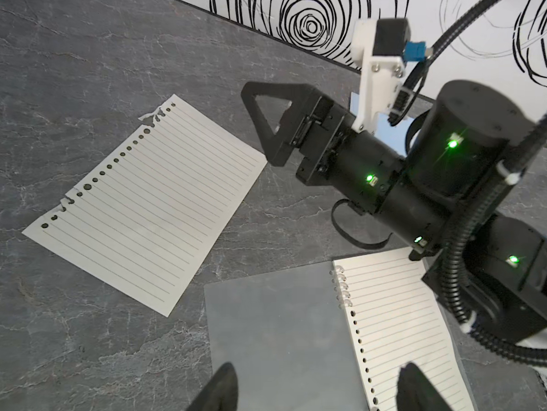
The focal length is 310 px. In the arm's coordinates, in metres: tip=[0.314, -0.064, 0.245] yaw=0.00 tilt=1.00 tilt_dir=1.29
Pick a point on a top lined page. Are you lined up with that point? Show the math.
Top lined page: pixel (397, 326)
Where the gripper would land if lowered straight down: (218, 369)
Offset right in the image ≈ 0.210 m
Offset up in the image ≈ 0.044 m
Image right, in the arm's axes = (cos(yaw), sin(yaw)) = (cos(0.00), sin(0.00)) = (1.000, 0.000)
Image up, in the arm's axes = (-sin(yaw), cos(yaw)) = (0.000, 1.000)
Move = offset right * image right + offset up * image up = 0.210 * (1.000, 0.000) + 0.044 * (0.000, 1.000) = (0.210, 0.044) m
New position = tip + move = (0.314, -0.064) + (0.210, 0.044) = (0.524, -0.020) m
Distance to move = sqrt(0.210^2 + 0.044^2) = 0.215 m
Lined up (within 0.02 m)? 0.215 >= 0.02, so no
